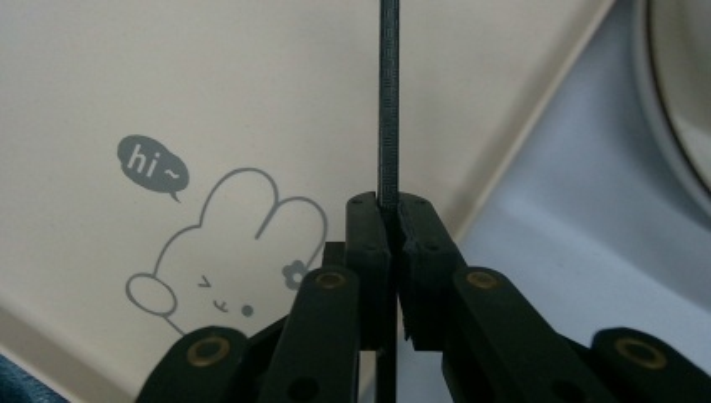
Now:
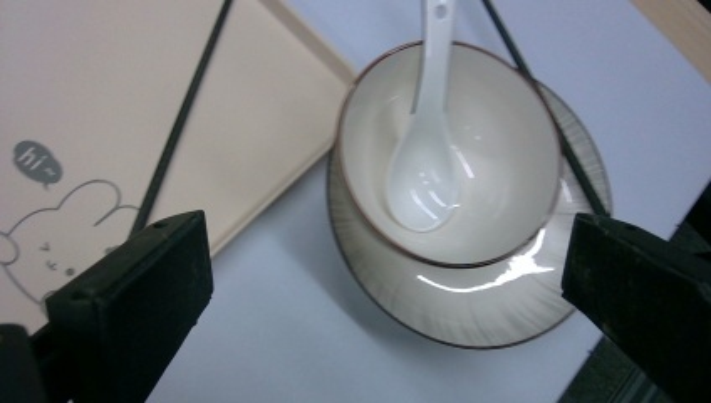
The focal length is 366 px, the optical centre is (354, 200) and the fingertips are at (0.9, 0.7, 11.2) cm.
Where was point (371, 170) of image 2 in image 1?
out of view
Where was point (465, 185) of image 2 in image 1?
out of view
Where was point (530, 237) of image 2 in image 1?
out of view
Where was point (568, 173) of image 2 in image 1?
out of view
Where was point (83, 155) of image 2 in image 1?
[205, 139]
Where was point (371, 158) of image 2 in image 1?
out of view
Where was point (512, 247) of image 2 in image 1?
out of view
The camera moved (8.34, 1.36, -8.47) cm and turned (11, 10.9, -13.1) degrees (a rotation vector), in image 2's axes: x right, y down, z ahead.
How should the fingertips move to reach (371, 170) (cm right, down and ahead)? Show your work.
Match in image 1: out of view, so can't triangulate
Depth by eye ≈ 20.9 cm
Right of the camera = (x − centre x) × depth / focal length = (371 − 354) × 20.9 / 366 = 1.0 cm
Down from the camera = (y − centre y) × depth / focal length = (170 − 200) × 20.9 / 366 = -1.7 cm
Offset = (right, down, depth) − fingertips = (1.0, -1.7, 20.9) − (0.9, 0.7, 11.2) = (0.1, -2.4, 9.7) cm
Would the fingertips close on that exact spot? no
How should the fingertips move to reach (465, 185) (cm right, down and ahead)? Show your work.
Match in image 1: out of view, so can't triangulate
Depth by eye ≈ 23.0 cm
Right of the camera = (x − centre x) × depth / focal length = (465 − 354) × 23.0 / 366 = 7.0 cm
Down from the camera = (y − centre y) × depth / focal length = (185 − 200) × 23.0 / 366 = -0.9 cm
Offset = (right, down, depth) − fingertips = (7.0, -0.9, 23.0) − (0.9, 0.7, 11.2) = (6.1, -1.6, 11.8) cm
Would the fingertips close on that exact spot? no
